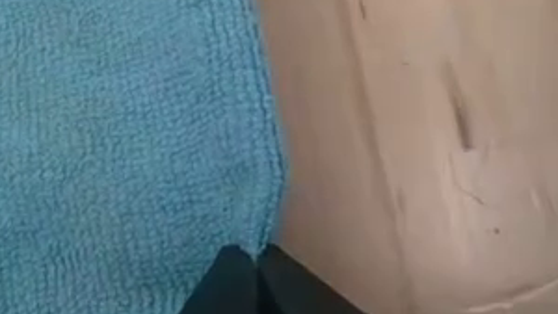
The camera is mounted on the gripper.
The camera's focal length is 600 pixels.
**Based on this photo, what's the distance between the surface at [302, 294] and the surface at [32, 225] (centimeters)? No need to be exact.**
6 cm

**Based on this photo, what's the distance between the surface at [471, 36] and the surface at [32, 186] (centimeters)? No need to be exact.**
9 cm

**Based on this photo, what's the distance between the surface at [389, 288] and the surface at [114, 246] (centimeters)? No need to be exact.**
5 cm

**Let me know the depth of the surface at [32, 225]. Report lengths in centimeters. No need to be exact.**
11 cm

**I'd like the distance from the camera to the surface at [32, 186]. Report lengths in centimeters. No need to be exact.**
11 cm

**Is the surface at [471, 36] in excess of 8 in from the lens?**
No

